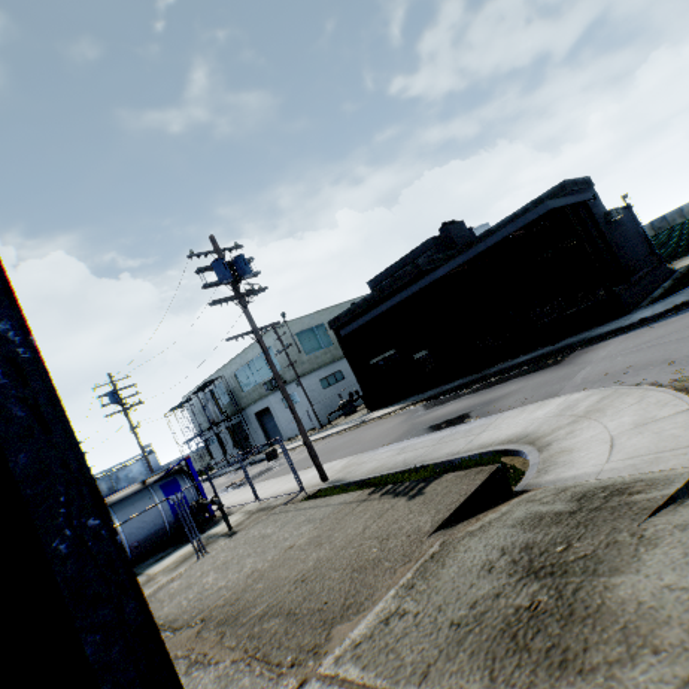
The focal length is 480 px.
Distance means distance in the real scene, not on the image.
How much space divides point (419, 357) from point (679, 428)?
22.4 m

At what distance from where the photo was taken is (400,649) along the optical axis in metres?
4.59

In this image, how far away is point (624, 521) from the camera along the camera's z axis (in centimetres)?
468

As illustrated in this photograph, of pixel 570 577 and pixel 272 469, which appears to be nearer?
pixel 570 577

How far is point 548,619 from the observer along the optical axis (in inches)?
153

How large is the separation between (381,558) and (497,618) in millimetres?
2800

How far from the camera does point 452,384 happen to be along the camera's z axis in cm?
2682

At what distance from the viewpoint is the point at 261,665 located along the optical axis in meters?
5.71

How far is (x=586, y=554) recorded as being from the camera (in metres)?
4.43

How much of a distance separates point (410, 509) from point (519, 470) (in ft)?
7.45

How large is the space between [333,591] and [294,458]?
84.3 feet

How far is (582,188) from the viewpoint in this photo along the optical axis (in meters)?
24.6

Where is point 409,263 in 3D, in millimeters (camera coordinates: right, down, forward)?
(4524, -5554, 31814)

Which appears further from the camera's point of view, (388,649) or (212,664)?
(212,664)

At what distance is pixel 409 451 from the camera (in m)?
15.3

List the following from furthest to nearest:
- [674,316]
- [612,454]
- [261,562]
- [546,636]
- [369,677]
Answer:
[674,316]
[261,562]
[612,454]
[369,677]
[546,636]

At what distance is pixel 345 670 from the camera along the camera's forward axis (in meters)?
4.75

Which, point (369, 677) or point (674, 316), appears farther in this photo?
point (674, 316)

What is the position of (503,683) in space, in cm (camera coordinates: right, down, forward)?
(116, 244, 352)

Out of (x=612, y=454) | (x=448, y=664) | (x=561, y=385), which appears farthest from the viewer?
(x=561, y=385)

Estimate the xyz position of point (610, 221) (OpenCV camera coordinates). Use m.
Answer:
(15.12, -6.96, 25.42)

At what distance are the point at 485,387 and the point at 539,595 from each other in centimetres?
1786

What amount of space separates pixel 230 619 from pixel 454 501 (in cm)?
380
